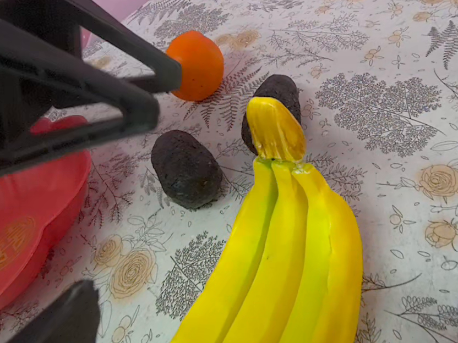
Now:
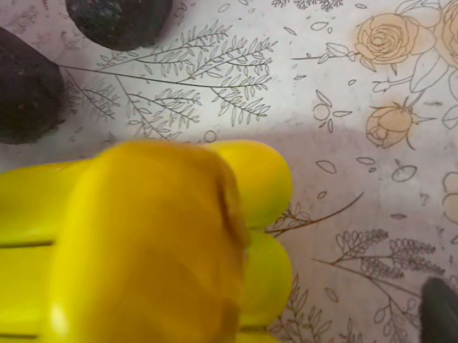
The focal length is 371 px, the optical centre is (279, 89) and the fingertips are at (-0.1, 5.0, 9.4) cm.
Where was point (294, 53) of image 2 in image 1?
[378, 180]
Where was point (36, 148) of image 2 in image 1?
[195, 214]
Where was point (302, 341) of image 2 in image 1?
out of view
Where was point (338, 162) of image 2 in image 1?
[405, 252]
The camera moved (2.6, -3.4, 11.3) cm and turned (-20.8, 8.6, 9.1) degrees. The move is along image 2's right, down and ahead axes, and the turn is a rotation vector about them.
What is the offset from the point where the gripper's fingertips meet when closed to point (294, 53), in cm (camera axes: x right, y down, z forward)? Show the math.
Match in image 1: (378, 180)
Lens distortion: small
Corrected for the turn = (378, 180) rotated by (20.8, -8.6, -9.1) degrees = (321, 31)
Disparity in x = 321 - 294 = 27 px
Pixels from centre = 321 - 279 = 42 px
Depth = (focal length * move right - pixels from centre * move ahead) / disparity = (371 * 2.6 - 42 * 11.3) / 27 = (964.6 - 474.6) / 27 = 490 / 27 = 18.1 cm
Right of the camera ~ 0.7 cm
Down from the camera ~ -1.6 cm
Offset = (right, down, depth) - fingertips = (0.7, -1.6, 18.1) - (-0.1, 5.0, 9.4) = (0.8, -6.6, 8.7) cm
Between the fingers? no
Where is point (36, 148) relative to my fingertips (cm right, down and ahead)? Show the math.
Match in image 1: (195, 214)
Lens distortion: small
Corrected for the turn = (195, 214) rotated by (20.8, -8.6, -9.1) degrees = (151, 93)
Disparity in x = 151 - 36 = 115 px
Pixels from centre = 151 - 279 = -128 px
Depth = (focal length * move right - pixels from centre * move ahead) / disparity = (371 * 2.6 - (-128) * 11.3) / 115 = (964.6 - (-1446.4)) / 115 = 2411 / 115 = 21.0 cm
Right of the camera ~ -13.7 cm
Down from the camera ~ 3.1 cm
Offset = (right, down, depth) - fingertips = (-13.7, 3.1, 21.0) - (-0.1, 5.0, 9.4) = (-13.6, -1.9, 11.6) cm
Between the fingers? no
